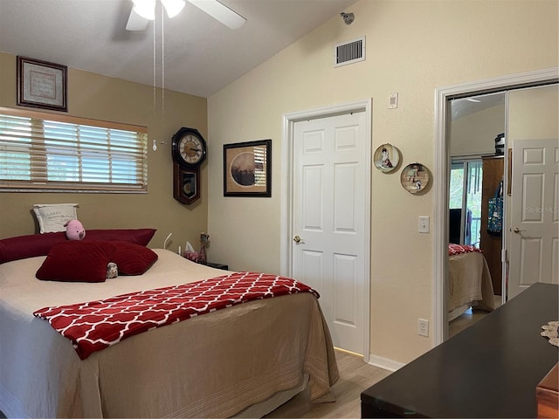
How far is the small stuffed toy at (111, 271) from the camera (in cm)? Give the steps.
Opposite edges: (112, 262), (112, 278)
True span ≈ 11.8 cm
Span in pixels = 278 - 262 = 16 px
Focal length ≈ 400 px
Depth = focal length × true span / span in pixels = 400 × 11.8 / 16 = 295.0 cm
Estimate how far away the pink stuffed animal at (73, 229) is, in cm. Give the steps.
Opposite edges: (65, 231), (85, 231)
True span ≈ 15.7 cm
Span in pixels = 85 - 65 = 20 px
Depth = focal length × true span / span in pixels = 400 × 15.7 / 20 = 314.0 cm
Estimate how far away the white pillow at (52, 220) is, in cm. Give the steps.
Opposite edges: (32, 209), (77, 208)
True span ≈ 36.2 cm
Span in pixels = √((77 - 32)² + (209 - 208)²) = 45 px
Depth = focal length × true span / span in pixels = 400 × 36.2 / 45 = 321.8 cm
